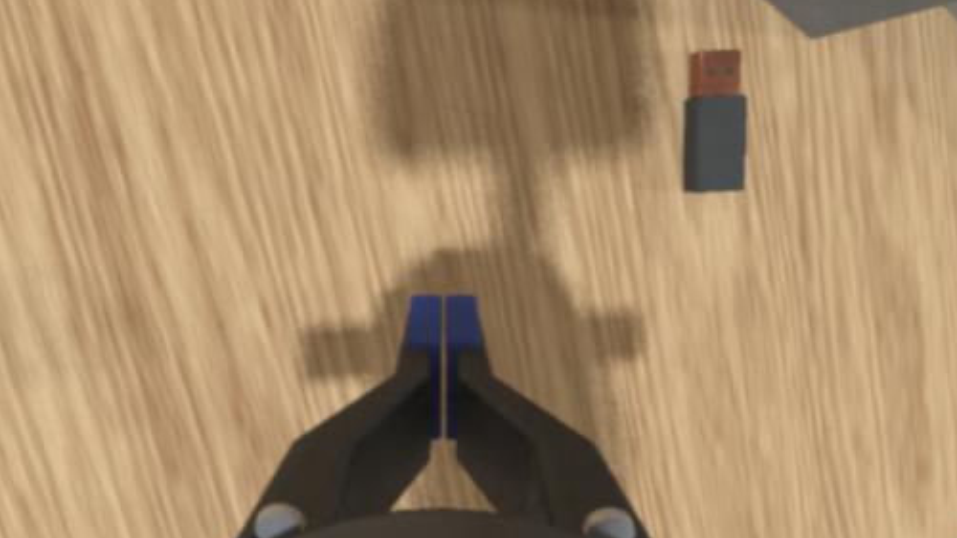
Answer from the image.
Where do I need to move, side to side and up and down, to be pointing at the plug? Right by 7.2 centimetres and up by 3.3 centimetres
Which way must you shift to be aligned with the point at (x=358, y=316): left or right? Left
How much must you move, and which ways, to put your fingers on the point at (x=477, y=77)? Right by 0.8 centimetres, up by 4.5 centimetres and forward by 5.5 centimetres
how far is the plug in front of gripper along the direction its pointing 5.3 centimetres
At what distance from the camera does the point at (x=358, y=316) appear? 16.2 centimetres
